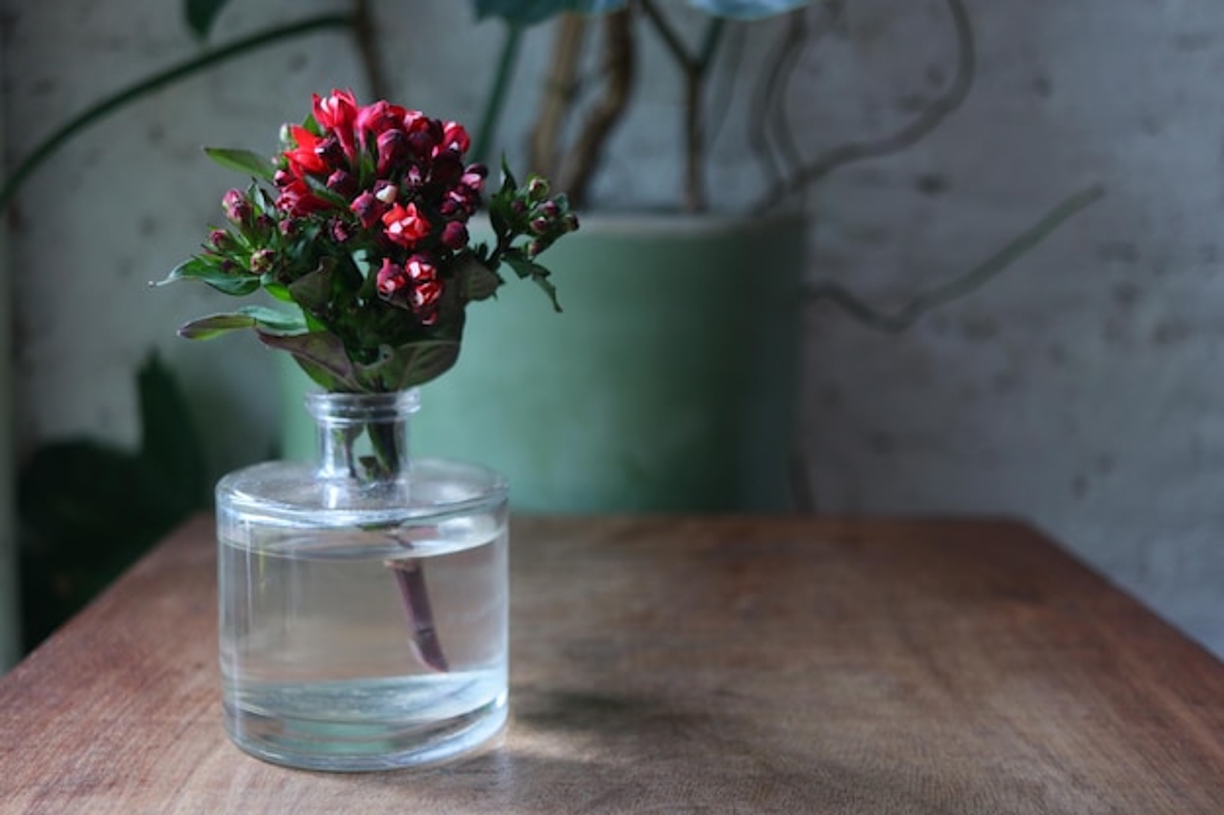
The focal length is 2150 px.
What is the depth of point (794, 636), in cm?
86.0
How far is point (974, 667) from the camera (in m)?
0.820
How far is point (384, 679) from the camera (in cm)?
70.1
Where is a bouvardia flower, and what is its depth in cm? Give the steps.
Location: (370, 243)
Opposite edges: (163, 282), (569, 212)
Span in pixels = sqrt((569 - 163)**2 + (282 - 212)**2) = 412 px
Actual span ~ 12.9 cm
Depth = focal length * actual span / span in pixels = 2150 * 12.9 / 412 = 67.3 cm
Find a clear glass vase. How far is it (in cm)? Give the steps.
Location: (362, 599)
Opposite edges: (362, 767), (366, 395)
Span in pixels = sqrt((366 - 362)**2 + (767 - 395)**2) = 372 px
Actual span ~ 12.2 cm
Depth = focal length * actual span / span in pixels = 2150 * 12.2 / 372 = 70.5 cm
